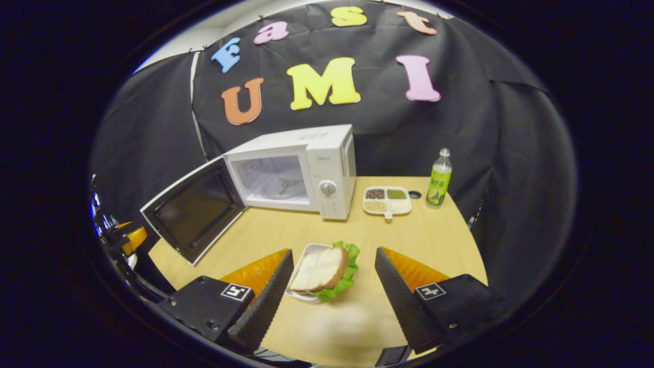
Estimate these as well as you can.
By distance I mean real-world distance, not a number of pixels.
The Euclidean distance from the spot at pixel (448, 199) to the spot at pixel (260, 254) measures 25 in.
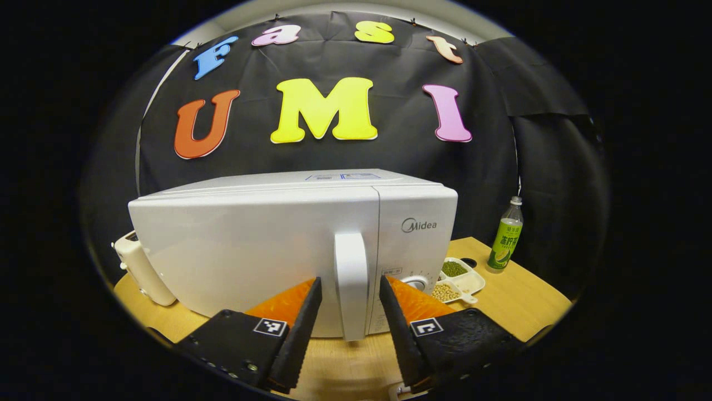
The Euclidean distance from the spot at pixel (231, 99) to the spot at pixel (254, 89) measures 4 in.
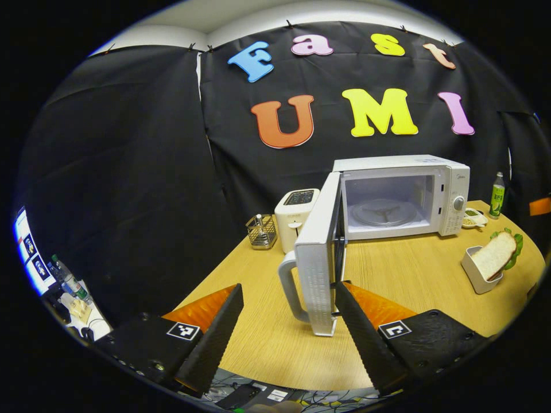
The Euclidean distance from the spot at pixel (184, 137) to the spot at pixel (270, 250) measures 27 in.
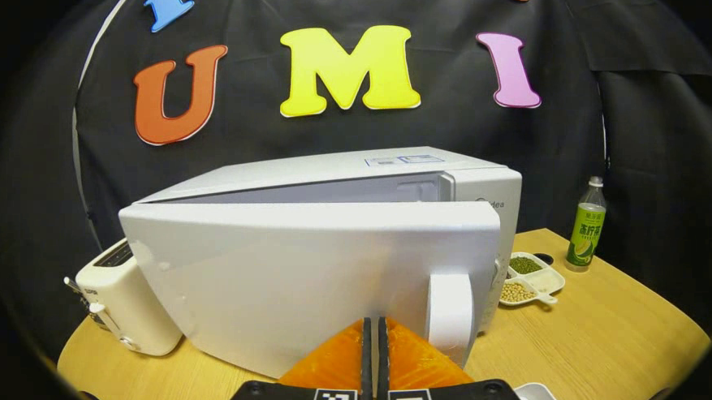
The Euclidean distance from the spot at pixel (310, 44) to the spot at pixel (246, 337) measures 27 in.
